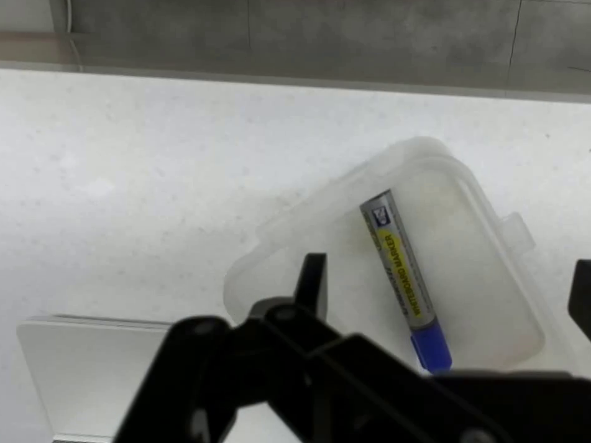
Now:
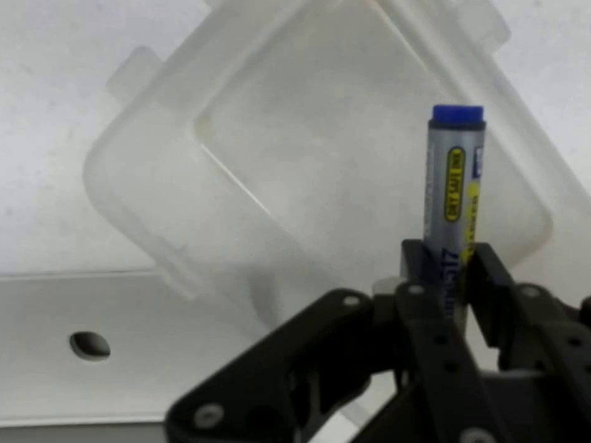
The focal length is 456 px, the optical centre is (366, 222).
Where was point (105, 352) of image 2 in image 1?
hidden
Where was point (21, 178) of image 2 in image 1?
[137, 248]
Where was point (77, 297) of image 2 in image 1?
hidden
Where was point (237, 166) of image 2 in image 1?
hidden
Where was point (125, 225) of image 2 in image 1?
[211, 291]
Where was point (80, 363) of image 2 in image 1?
hidden
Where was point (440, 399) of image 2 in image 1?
on the gripper
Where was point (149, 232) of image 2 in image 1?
[229, 298]
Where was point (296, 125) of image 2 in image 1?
[359, 233]
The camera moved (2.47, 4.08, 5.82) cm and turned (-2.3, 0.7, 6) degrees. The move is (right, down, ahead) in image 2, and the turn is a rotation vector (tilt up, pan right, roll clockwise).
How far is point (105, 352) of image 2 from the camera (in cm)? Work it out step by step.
Match in image 1: hidden, so can't triangulate
Depth ≈ 25.0 cm
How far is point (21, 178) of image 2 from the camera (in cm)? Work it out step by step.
Match in image 1: (137, 248)
Lens distortion: small
Without the rotation = (137, 248) rotated by (2.3, -0.7, -6) degrees = (134, 254)
Disparity in x = 134 − 21 = 113 px
Pixels from centre = 134 − 366 = -232 px
Depth = (focal length × move right − pixels from centre × move ahead) ÷ disparity = (456 × 2.47 − (-232) × 5.82) ÷ 113 = (1126.32 − (-1350.24)) ÷ 113 = 2476.56 ÷ 113 = 21.9 cm
